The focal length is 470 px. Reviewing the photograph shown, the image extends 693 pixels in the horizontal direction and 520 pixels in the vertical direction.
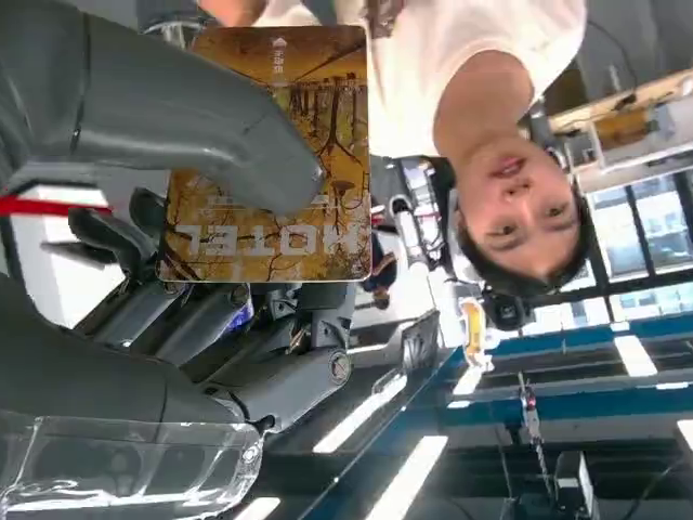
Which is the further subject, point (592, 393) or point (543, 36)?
point (592, 393)

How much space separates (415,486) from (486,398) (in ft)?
5.12

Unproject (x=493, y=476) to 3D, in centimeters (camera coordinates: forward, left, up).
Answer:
(337.9, -103.5, -153.7)

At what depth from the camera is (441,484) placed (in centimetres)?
344.0

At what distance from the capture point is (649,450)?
3.13 meters

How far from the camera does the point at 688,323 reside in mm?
5330

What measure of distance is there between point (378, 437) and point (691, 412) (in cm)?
231.8

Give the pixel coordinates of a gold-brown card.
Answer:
(345, 163)

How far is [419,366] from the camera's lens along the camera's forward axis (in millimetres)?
5118

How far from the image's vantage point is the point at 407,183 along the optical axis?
6.635ft

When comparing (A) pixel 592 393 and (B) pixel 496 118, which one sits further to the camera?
(A) pixel 592 393

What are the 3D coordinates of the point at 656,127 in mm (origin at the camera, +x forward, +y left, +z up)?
(2359, -1489, 640)

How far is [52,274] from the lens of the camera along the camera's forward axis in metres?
3.12

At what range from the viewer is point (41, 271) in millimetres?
3158

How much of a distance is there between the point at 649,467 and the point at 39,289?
13.851ft

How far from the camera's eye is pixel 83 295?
3218mm

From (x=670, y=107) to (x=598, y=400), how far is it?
2.37 metres

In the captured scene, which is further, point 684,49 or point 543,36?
point 684,49
